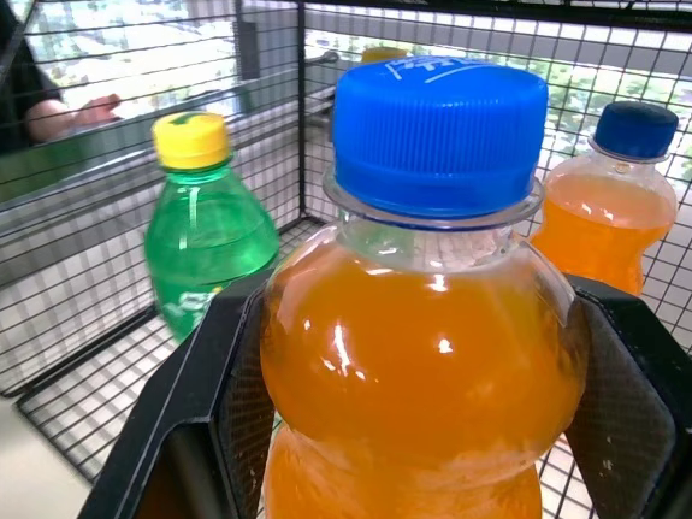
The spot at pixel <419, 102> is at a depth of 5.8 centimeters.
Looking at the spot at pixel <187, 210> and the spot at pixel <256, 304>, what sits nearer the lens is the spot at pixel <256, 304>.
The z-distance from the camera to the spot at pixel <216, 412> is 6.1 centimeters.
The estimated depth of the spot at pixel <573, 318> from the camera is 7.7 centimeters.
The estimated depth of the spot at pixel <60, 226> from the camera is 36.4 centimeters.
